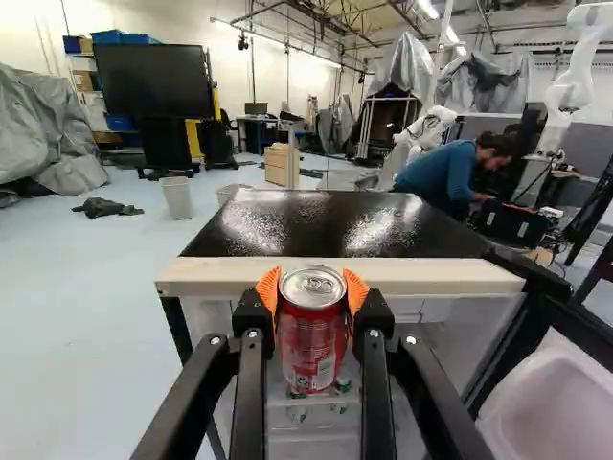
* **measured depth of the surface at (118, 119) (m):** 4.2
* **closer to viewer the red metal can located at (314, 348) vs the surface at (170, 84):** red metal can located at (314, 348)
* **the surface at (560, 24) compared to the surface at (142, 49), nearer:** surface at (142, 49)
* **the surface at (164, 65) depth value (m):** 3.0
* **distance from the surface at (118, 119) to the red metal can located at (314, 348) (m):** 5.9
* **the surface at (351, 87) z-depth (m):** 8.6
